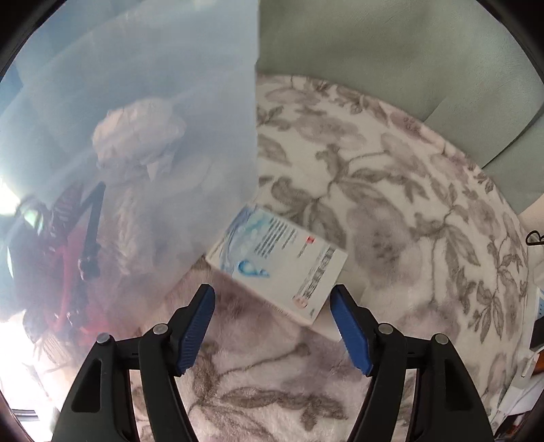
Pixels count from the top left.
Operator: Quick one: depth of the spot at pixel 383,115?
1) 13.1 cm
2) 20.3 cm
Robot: 2
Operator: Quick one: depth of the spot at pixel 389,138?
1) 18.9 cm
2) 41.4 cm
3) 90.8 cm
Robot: 1
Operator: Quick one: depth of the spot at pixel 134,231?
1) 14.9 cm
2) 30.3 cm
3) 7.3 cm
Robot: 3
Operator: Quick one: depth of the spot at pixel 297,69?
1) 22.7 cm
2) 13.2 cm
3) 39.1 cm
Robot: 1
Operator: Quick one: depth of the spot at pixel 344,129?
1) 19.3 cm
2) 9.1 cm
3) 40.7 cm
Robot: 1
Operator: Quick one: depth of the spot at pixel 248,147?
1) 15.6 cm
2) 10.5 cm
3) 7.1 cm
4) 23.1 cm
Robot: 2
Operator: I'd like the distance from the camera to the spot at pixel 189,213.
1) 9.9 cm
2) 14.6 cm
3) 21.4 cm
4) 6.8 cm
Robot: 1
